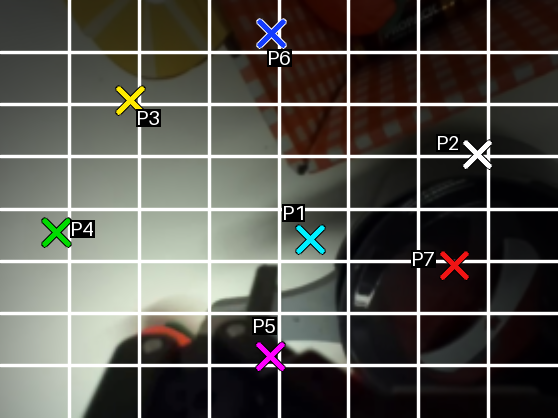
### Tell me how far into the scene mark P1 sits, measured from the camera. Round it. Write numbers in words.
twenty-nine centimetres

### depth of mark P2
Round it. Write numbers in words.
nineteen centimetres

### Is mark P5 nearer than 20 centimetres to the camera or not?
yes

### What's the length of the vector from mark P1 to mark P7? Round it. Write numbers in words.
twelve centimetres

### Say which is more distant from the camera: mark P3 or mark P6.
mark P3

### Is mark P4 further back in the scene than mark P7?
yes

